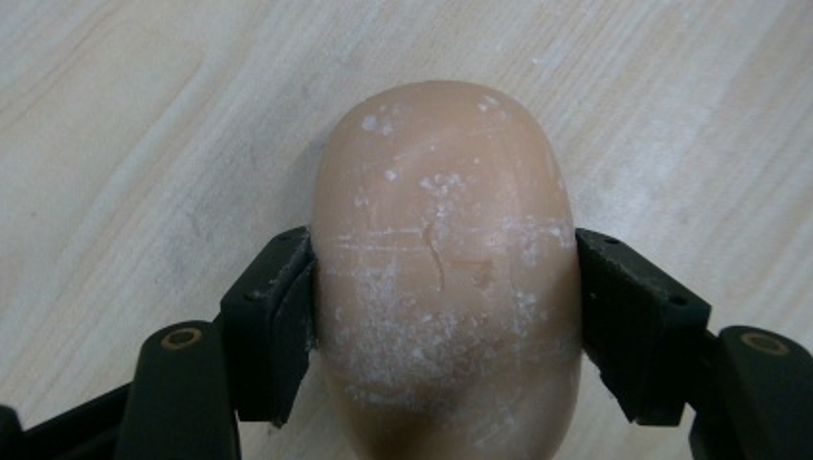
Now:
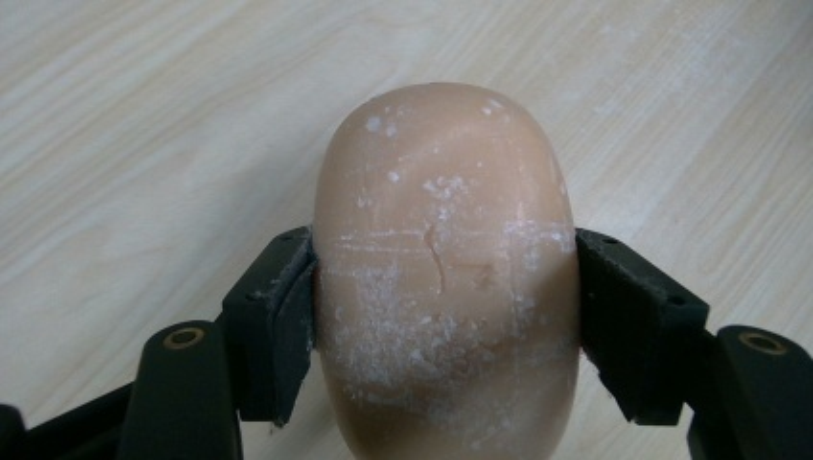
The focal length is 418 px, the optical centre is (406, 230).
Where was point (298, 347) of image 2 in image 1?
on the gripper
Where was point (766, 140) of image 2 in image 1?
out of view
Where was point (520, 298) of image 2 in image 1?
moved
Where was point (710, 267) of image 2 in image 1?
[744, 290]
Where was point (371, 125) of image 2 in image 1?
moved
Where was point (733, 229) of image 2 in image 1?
[784, 222]
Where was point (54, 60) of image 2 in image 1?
out of view
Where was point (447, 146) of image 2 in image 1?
moved
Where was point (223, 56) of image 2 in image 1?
out of view
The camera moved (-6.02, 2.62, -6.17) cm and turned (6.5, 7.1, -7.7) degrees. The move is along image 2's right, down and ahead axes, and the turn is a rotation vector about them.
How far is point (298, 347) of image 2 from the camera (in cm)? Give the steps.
Match in image 1: it moves with the camera, so can't triangulate
Depth: about 8.0 cm
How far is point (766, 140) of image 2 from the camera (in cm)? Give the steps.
Match in image 1: out of view, so can't triangulate
Depth: about 20.4 cm
